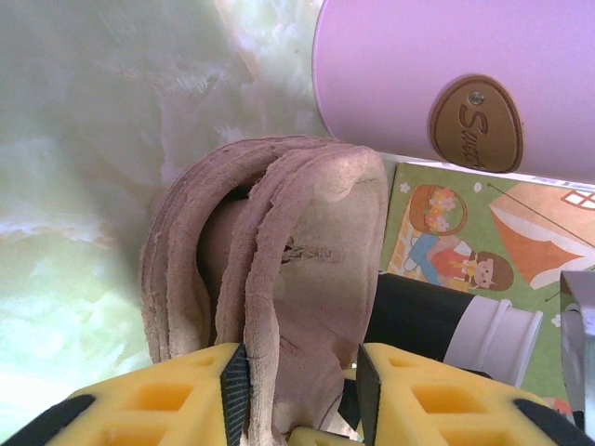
### Tell me how far into the scene the pulp carrier seen at <307, 269> sits, measured from the camera.
17.2 cm

### Along the viewing direction, how far away is the spot at pixel <368, 88>?
18.0 cm

### Compute the depth of the spot at pixel <77, 86> in camera coordinates.
11.4 cm

